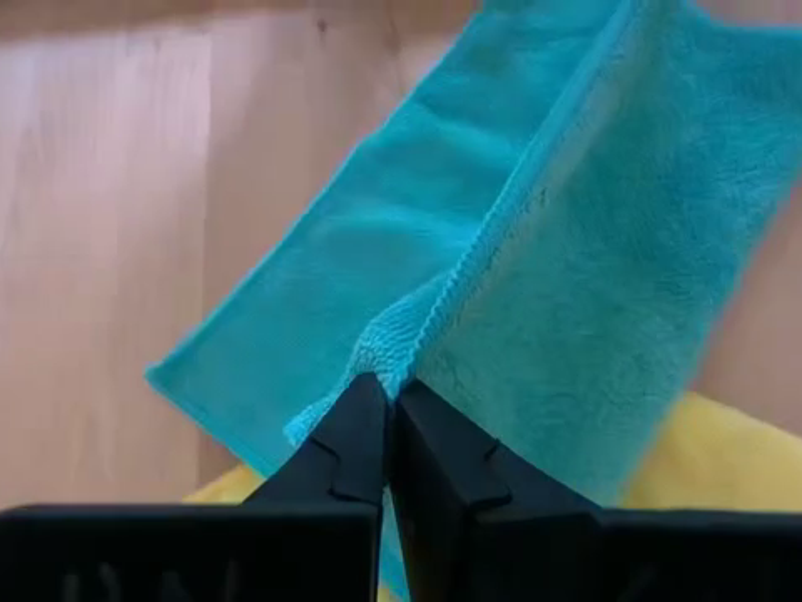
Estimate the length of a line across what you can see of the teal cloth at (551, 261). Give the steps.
Physical size ≈ 15.9 cm
Endpoints: (393, 115), (684, 384)
Apparent size = √((684 − 393)² + (384 − 115)²) = 396 px
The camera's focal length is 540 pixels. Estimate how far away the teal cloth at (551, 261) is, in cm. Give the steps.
Depth = focal length × physical size ÷ apparent size = 540 × 15.9 ÷ 396 = 21.7 cm
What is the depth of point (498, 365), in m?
0.19
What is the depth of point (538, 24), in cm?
25.7
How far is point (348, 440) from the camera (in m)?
0.07
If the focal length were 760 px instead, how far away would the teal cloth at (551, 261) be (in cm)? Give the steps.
Depth = focal length × physical size ÷ apparent size = 760 × 15.9 ÷ 396 = 30.5 cm
